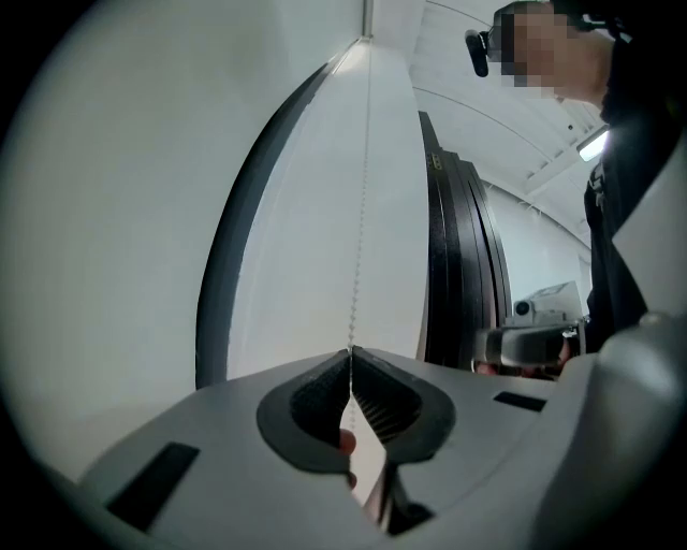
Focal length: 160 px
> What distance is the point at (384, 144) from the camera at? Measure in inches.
Around 8.9 in.
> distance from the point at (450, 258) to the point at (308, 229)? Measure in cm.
Looks like 24.9 cm.
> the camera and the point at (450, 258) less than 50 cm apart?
Yep.
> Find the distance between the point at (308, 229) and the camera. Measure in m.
Estimated at 0.201 m.
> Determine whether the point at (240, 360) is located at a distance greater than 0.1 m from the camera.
Yep.
